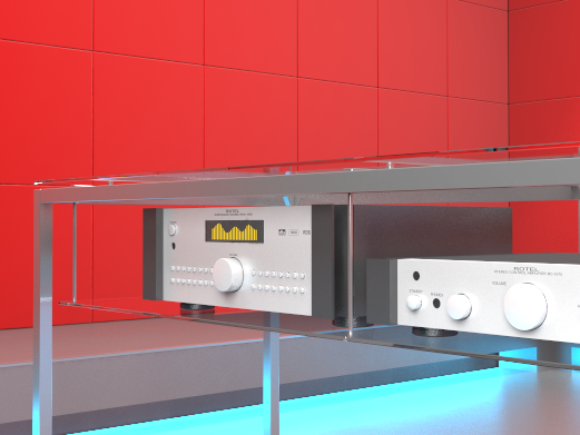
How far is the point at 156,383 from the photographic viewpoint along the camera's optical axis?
2.86 m

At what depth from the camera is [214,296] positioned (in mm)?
1420

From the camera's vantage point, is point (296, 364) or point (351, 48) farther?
point (351, 48)

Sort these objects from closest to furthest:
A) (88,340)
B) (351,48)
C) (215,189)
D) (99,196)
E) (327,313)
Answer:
(327,313) < (215,189) < (99,196) < (88,340) < (351,48)

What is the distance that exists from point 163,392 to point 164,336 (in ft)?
1.11

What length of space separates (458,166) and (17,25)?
8.98 ft

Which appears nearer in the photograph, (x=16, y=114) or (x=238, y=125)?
(x=16, y=114)

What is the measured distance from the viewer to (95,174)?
11.9 ft

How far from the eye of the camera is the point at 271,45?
419 centimetres

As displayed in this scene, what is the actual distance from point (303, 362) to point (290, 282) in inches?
77.8

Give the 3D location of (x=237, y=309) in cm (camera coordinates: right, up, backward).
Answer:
(-8, -14, -153)

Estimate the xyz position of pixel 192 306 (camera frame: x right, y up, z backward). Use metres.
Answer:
(-0.15, -0.14, -1.53)

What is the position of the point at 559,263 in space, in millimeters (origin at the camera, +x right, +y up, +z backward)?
(281, -48, -1029)

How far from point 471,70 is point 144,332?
2.52m

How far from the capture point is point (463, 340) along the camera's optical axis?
1.12 meters

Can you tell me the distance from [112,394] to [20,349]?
32 centimetres

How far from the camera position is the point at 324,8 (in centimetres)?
439

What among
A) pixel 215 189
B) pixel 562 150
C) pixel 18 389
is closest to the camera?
pixel 562 150

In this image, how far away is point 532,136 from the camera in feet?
16.9

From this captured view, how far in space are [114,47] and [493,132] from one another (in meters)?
2.29

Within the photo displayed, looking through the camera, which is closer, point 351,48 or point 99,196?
point 99,196

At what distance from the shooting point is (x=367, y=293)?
1.17 m

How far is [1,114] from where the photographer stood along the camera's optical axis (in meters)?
3.40
